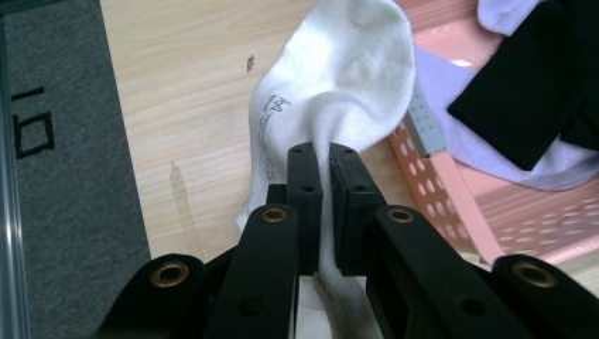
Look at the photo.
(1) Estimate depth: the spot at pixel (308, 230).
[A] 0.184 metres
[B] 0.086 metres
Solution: B
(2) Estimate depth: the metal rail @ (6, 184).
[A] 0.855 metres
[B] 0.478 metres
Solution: A
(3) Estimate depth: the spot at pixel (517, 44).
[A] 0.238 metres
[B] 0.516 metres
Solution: A
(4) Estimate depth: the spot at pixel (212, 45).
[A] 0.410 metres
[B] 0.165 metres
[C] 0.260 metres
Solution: C
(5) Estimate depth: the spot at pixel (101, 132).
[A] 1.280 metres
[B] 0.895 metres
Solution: B
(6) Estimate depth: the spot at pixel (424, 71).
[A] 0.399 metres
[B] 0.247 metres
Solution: B
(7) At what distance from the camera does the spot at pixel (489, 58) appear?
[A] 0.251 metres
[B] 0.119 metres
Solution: A
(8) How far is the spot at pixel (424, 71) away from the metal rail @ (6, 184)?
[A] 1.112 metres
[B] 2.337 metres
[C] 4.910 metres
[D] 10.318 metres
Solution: A
